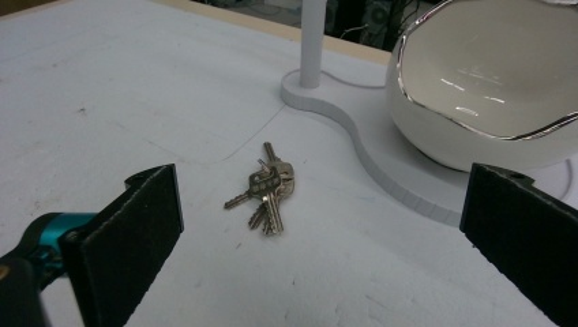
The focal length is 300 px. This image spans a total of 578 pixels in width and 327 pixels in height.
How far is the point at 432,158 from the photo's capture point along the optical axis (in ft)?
0.701

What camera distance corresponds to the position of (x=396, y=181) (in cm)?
21.7

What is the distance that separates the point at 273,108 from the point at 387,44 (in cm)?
158.1

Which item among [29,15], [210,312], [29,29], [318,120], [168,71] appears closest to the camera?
[210,312]

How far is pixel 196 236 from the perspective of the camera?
19.8 cm

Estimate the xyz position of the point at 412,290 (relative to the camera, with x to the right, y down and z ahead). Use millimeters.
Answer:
(74, 76, 176)

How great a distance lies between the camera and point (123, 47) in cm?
38.6

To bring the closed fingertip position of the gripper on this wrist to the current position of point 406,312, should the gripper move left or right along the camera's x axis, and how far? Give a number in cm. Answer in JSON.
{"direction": "right", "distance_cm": 5.9}

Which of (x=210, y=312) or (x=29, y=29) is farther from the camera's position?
(x=29, y=29)

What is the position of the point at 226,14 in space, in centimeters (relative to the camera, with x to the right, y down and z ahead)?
(-10.2, -24.8, 49.1)

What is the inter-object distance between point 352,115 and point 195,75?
0.614 feet

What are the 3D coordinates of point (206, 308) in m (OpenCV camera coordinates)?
(-0.046, 0.082, 0.167)

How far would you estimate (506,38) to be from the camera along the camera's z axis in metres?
0.217

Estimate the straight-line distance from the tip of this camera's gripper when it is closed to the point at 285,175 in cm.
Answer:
11.3

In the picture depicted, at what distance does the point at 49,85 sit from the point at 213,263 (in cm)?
29.4

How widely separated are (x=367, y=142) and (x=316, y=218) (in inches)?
3.13

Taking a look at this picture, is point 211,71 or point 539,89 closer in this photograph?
point 539,89

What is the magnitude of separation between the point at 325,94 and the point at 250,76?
0.324 feet

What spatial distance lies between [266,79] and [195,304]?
0.793 feet

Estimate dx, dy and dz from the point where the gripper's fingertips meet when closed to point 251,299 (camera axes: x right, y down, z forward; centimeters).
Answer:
(-3.0, 7.2, 5.9)

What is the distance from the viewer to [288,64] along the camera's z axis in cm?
35.6

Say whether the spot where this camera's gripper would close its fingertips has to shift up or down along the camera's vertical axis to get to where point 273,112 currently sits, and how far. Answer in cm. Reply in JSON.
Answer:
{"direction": "up", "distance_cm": 5.6}

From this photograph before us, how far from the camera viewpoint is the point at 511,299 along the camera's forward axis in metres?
0.174

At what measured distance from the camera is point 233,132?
0.887ft

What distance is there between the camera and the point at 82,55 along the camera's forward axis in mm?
371

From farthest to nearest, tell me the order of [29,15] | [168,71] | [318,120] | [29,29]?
[29,15]
[29,29]
[168,71]
[318,120]
